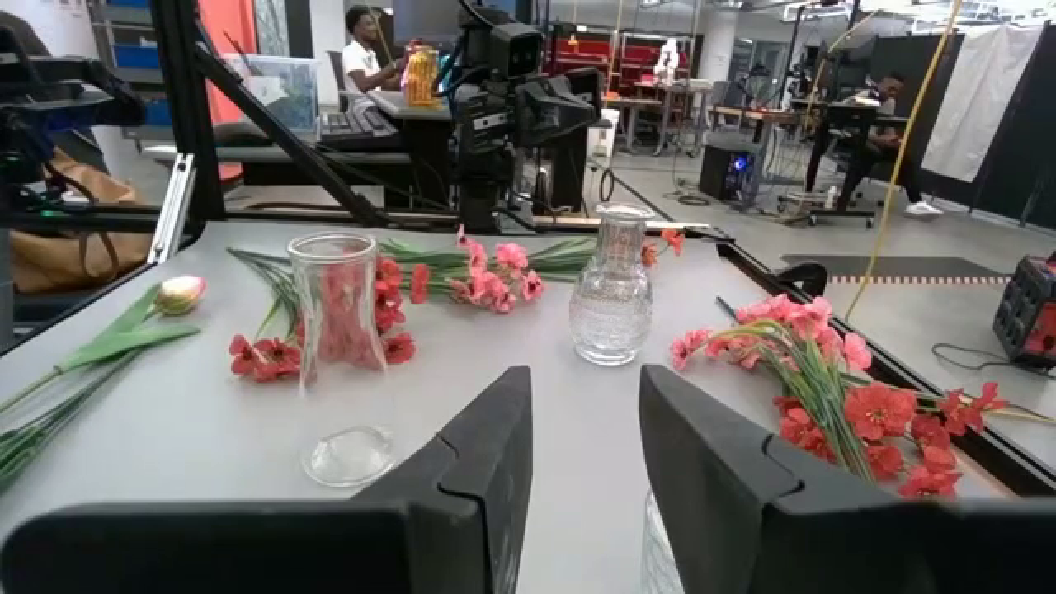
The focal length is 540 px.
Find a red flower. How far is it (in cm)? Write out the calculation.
Pixel: (878, 406)
Edges: (845, 411), (913, 411)
Apparent span = 913 − 845 = 68 px
True span ≈ 4.5 cm
Depth = focal length × true span ÷ apparent span = 540 × 4.5 ÷ 68 = 35.7 cm
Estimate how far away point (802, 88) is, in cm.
466.4
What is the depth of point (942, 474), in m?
0.33
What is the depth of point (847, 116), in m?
4.46
